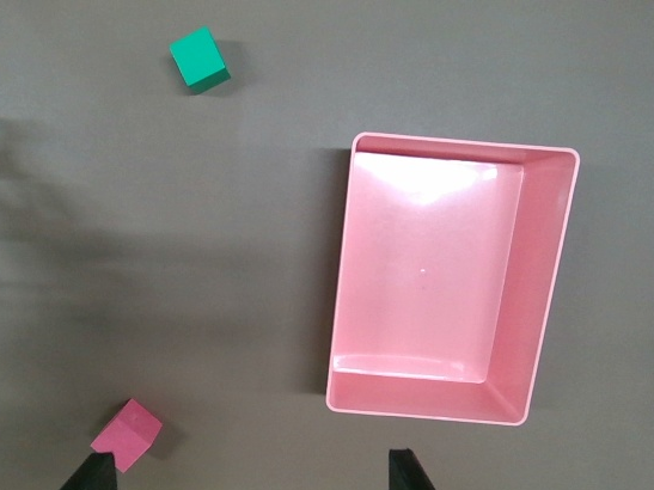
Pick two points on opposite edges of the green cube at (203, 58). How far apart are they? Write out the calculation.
Actual size: about 4.7 cm
Edge pixels: (181, 70), (218, 51)
Size in pixels = sqrt((218 - 181)^2 + (70 - 51)^2) = 42 px
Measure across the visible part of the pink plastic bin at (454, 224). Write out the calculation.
Actual size: about 25.0 cm
Edge pixels: (339, 268), (551, 290)
Size in pixels = sqrt((551 - 339)^2 + (290 - 268)^2) = 213 px
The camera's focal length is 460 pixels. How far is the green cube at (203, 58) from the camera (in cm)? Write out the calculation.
Distance = focal length * actual size / size in pixels = 460 * 4.7 / 42 = 51.5 cm
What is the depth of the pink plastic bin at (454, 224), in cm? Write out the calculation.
Distance = focal length * actual size / size in pixels = 460 * 25.0 / 213 = 54.0 cm
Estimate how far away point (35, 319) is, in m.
0.650
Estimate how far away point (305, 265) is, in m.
0.619
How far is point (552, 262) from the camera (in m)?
0.513
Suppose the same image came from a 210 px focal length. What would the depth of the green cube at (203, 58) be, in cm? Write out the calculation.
Distance = focal length * actual size / size in pixels = 210 * 4.7 / 42 = 23.5 cm
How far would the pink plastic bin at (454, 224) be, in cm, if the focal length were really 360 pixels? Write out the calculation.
Distance = focal length * actual size / size in pixels = 360 * 25.0 / 213 = 42.3 cm
